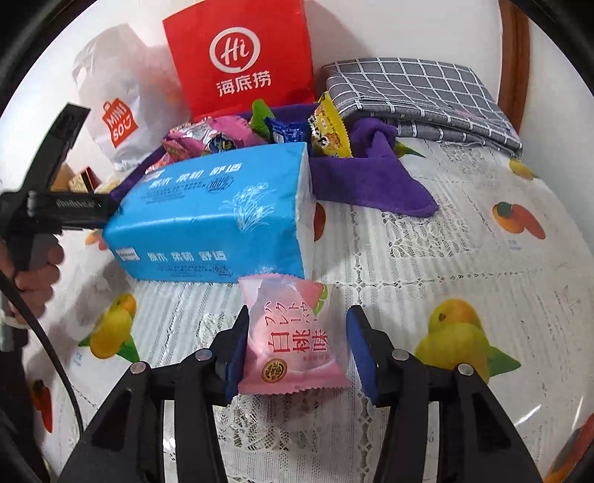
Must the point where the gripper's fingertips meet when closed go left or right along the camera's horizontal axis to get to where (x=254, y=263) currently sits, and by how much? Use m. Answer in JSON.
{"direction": "left", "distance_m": 0.029}

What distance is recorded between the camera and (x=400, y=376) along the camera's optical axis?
6.2 centimetres

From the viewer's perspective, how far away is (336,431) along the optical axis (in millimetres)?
83

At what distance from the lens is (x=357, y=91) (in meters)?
0.256

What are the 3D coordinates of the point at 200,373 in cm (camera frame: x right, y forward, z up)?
(-3.4, 6.4, -4.0)

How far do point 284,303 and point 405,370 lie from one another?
58 mm

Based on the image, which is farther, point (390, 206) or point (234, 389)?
point (390, 206)

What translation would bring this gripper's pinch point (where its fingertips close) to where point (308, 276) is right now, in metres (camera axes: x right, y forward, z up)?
(0.003, 0.011, 0.022)

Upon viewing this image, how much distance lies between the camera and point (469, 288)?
0.396ft

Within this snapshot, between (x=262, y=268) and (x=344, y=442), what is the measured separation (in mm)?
105

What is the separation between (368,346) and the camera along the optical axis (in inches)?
3.13

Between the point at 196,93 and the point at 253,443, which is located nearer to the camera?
the point at 253,443

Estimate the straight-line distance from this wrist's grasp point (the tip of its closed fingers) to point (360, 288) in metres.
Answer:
0.038

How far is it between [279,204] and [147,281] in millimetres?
138

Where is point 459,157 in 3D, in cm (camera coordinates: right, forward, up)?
(21.0, 23.2, 12.8)

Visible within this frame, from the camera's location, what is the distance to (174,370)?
6.7 centimetres

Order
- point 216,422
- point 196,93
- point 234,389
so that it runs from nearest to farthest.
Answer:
point 234,389 < point 216,422 < point 196,93

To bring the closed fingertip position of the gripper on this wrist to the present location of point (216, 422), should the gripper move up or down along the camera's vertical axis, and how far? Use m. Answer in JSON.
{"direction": "down", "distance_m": 0.052}

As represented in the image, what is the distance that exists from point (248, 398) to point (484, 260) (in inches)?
7.17

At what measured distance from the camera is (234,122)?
7.86 inches

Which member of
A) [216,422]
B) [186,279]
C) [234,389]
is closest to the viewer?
[234,389]

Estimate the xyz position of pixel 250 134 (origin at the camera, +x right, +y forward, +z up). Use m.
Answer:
(-0.051, 0.201, 0.117)

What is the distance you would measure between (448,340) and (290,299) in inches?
3.63

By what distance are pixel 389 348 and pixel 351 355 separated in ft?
0.120

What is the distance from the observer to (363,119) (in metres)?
0.234

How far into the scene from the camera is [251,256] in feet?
0.410
